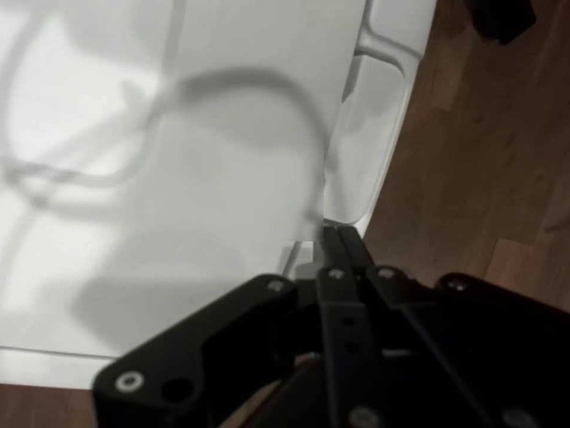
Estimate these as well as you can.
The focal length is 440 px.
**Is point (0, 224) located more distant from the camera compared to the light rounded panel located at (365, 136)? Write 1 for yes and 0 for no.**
0

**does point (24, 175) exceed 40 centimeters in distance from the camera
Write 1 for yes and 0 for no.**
0

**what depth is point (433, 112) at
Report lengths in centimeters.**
About 88.6 centimeters

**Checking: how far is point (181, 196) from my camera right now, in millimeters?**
About 196 millimeters

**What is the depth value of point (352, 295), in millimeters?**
About 118 millimeters

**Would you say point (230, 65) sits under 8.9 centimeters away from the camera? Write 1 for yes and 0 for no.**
0

